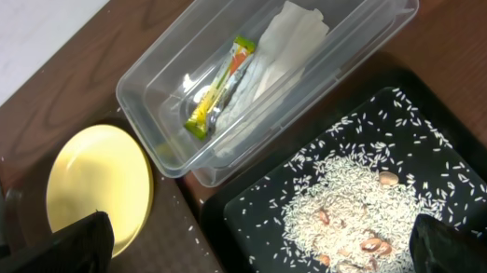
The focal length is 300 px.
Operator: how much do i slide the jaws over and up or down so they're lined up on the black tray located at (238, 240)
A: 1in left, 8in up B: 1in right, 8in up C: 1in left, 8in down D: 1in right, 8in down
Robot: C: 1in left, 8in down
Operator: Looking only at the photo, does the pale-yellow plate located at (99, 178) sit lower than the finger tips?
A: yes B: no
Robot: B: no
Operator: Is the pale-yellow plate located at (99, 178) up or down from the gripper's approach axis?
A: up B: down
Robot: B: down
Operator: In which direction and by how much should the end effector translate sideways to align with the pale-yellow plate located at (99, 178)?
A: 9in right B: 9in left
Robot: B: 9in left
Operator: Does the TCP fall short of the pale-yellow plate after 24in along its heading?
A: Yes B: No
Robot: B: No
